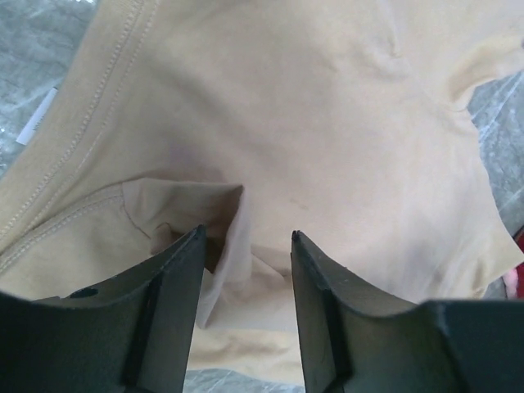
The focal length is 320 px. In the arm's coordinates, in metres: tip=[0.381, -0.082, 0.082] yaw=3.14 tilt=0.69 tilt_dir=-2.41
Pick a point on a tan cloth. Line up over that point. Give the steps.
Tan cloth: pixel (259, 120)
Going straight down, the gripper lands at: (207, 197)
Gap right in the image ≈ 0.044 m
Gap up in the image ≈ 0.037 m
Image right, in the arm's axes = (cos(yaw), sin(yaw)) = (cos(3.14), sin(3.14)) = (-1.000, 0.002)
Image up, in the arm's axes = (-sin(yaw), cos(yaw)) = (-0.002, -1.000)
Move = gap right × image right + gap up × image up = 0.044 × (-1.000, 0.002) + 0.037 × (-0.002, -1.000) = (-0.044, -0.037) m
Goal = tip + move = (0.381, -0.082) + (-0.044, -0.037) = (0.337, -0.119) m
Distance to move = √((-0.044)² + (-0.037)²) = 0.057 m
Lined up already (within 0.02 m)? 0.057 ≥ 0.02, so no
